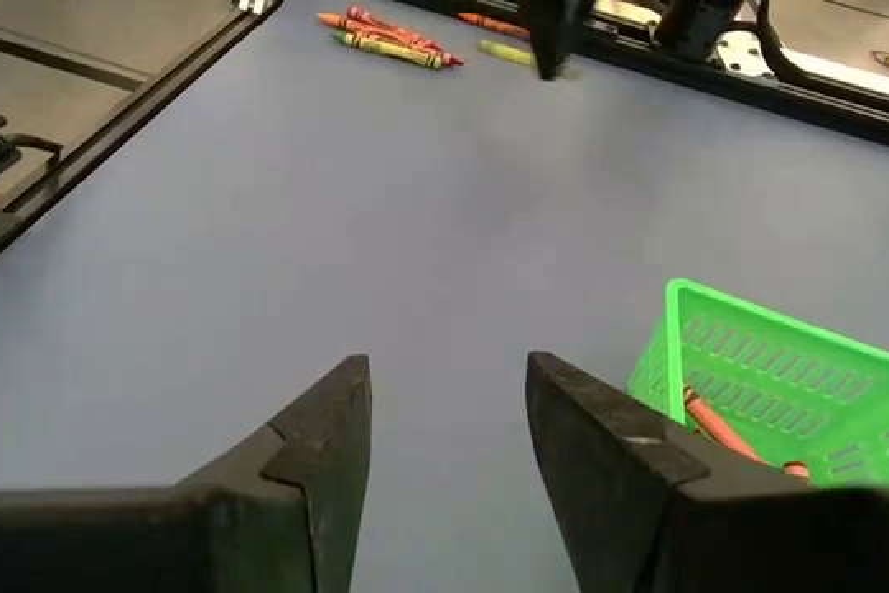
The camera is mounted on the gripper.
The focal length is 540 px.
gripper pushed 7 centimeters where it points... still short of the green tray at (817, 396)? Yes
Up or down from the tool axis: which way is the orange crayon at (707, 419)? Move down.
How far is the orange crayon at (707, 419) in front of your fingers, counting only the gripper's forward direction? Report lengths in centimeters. Looks like 9.5 centimeters.
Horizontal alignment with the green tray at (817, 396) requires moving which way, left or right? For the green tray at (817, 396), it's right.
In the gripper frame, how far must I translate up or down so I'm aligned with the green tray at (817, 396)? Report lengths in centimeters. Go 6.4 centimeters down.
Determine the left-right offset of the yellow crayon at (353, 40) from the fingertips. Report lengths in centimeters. I'd say 4.6 centimeters to the left.
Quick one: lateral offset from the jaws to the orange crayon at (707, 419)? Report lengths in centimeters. It's 11.9 centimeters to the right.
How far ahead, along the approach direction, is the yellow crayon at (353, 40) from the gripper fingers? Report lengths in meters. 0.368 meters forward.
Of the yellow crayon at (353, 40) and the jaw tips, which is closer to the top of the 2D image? The yellow crayon at (353, 40) is nearer the top of the 2D image than the jaw tips.
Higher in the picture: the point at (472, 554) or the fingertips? The fingertips are higher in the picture.
